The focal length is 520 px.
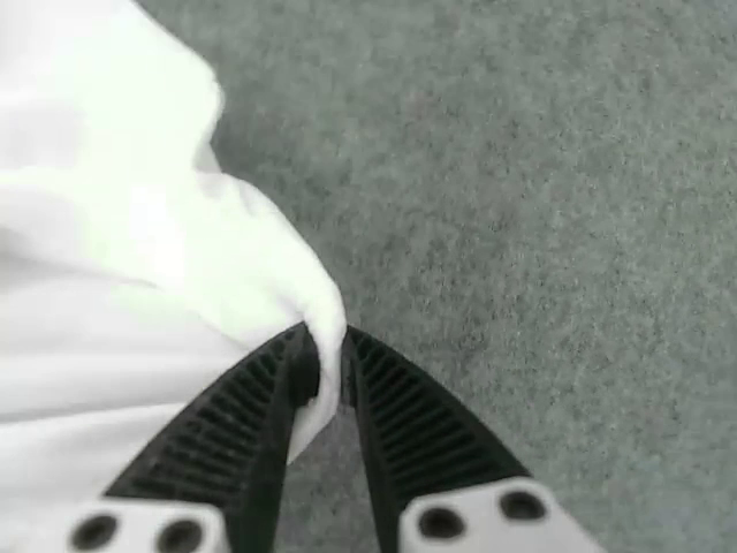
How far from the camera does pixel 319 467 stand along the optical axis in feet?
0.638

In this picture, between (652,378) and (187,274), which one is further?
(652,378)

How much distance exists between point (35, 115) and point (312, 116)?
89mm

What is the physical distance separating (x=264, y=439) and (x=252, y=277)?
0.216ft

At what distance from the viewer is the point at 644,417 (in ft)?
0.873

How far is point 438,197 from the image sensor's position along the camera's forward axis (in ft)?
0.715

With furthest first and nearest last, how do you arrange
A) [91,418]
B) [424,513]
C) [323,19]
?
[323,19] → [91,418] → [424,513]

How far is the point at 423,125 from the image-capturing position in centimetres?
21.6

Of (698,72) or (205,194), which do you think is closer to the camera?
(205,194)

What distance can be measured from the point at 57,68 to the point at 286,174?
3.00 inches

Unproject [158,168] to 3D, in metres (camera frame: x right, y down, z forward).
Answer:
(-0.061, -0.030, 0.157)

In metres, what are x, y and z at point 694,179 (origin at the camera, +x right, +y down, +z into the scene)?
(0.181, -0.050, 0.286)

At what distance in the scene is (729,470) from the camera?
296 millimetres

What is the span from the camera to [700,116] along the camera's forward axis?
28.9 cm

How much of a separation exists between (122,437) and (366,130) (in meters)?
0.136

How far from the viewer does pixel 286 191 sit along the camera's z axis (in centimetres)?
19.1

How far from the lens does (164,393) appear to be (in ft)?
0.490

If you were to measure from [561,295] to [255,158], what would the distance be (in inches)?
5.99

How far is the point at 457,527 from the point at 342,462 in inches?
5.17

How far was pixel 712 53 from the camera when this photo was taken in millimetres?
296

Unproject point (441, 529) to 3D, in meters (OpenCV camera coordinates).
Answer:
(0.011, 0.037, 0.075)

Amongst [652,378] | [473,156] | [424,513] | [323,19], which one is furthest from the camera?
[652,378]
